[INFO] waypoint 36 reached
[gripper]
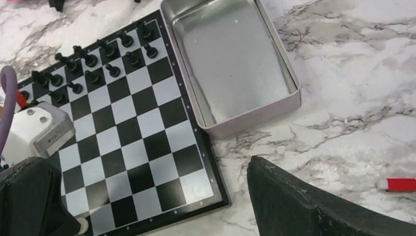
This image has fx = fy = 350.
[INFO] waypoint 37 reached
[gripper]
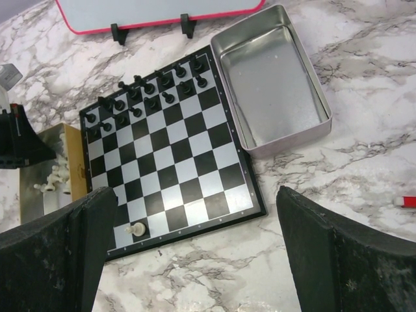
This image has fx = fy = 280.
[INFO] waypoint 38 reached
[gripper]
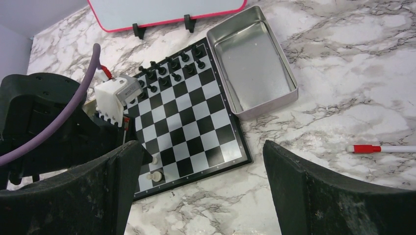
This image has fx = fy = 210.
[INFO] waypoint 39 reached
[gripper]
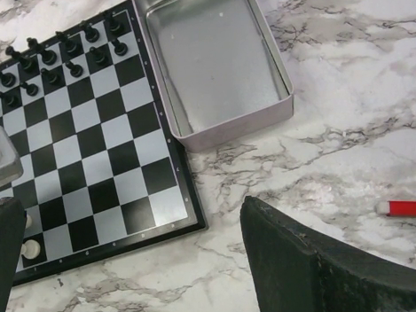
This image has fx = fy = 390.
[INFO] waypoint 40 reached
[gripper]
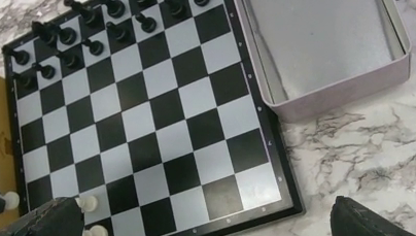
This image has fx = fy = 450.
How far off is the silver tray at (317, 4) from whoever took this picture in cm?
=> Roughly 40.1 cm
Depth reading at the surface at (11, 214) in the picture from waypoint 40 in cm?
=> Roughly 44.9 cm
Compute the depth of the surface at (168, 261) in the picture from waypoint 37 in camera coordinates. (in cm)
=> Roughly 40.9 cm
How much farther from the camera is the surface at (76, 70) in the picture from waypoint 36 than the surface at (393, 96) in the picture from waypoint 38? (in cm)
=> 17.0 cm
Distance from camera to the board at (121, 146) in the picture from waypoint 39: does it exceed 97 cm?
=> No
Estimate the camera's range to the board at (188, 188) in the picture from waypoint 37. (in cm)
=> Roughly 40.6 cm
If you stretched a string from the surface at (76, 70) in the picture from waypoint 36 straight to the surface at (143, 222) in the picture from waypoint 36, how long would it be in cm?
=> Roughly 24.2 cm
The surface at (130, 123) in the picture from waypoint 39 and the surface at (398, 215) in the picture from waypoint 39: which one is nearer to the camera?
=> The surface at (398, 215) in the picture from waypoint 39
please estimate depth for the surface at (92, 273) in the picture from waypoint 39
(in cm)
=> Roughly 38.7 cm
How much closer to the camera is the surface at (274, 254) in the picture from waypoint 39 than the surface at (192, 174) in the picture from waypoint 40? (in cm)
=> 27.4 cm
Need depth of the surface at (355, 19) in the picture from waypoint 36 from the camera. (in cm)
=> Roughly 42.2 cm
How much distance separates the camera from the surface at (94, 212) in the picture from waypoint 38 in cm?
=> Roughly 8.9 cm
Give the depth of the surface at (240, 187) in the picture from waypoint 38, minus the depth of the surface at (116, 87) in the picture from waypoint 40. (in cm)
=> -7.6 cm
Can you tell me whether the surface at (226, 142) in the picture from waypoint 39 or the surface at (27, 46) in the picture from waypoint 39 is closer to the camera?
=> The surface at (226, 142) in the picture from waypoint 39
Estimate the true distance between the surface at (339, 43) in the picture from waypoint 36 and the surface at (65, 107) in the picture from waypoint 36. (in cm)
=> Roughly 36.5 cm
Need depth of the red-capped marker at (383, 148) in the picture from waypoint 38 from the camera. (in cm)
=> Roughly 30.3 cm
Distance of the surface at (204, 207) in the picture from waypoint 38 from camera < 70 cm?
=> Yes
